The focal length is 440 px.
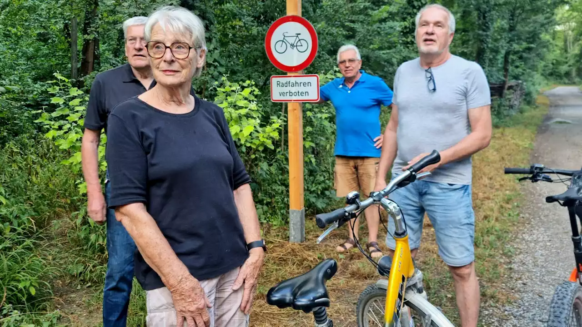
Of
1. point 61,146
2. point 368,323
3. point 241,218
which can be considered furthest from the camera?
point 61,146

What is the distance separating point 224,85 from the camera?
499cm

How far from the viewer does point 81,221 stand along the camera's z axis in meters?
4.08

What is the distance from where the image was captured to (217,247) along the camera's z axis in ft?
5.73

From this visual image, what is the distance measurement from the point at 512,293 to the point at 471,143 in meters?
2.05

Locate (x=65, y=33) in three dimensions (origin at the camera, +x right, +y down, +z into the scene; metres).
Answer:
(-5.94, -3.43, 11.62)

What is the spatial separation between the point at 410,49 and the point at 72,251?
8.59 meters

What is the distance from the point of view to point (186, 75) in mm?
1738

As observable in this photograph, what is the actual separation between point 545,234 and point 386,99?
2763mm

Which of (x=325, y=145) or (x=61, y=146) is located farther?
(x=325, y=145)

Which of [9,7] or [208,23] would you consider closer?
[208,23]

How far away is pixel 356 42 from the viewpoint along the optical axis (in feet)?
28.2

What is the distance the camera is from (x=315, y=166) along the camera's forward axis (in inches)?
229

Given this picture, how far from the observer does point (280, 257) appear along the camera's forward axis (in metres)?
4.43

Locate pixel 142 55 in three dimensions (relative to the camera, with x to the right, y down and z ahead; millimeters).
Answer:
(-855, -624, 2551)

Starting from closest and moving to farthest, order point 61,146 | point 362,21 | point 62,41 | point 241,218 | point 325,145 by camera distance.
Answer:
point 241,218 → point 61,146 → point 325,145 → point 362,21 → point 62,41

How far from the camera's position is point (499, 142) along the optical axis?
37.1 feet

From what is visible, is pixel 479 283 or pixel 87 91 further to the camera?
pixel 87 91

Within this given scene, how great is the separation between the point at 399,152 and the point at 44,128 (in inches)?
171

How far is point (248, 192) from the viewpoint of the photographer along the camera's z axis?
205 centimetres

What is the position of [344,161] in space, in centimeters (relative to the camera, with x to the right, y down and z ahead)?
(57, -2, 469)

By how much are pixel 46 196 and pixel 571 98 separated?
3291cm

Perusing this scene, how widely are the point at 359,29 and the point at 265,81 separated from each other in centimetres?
365
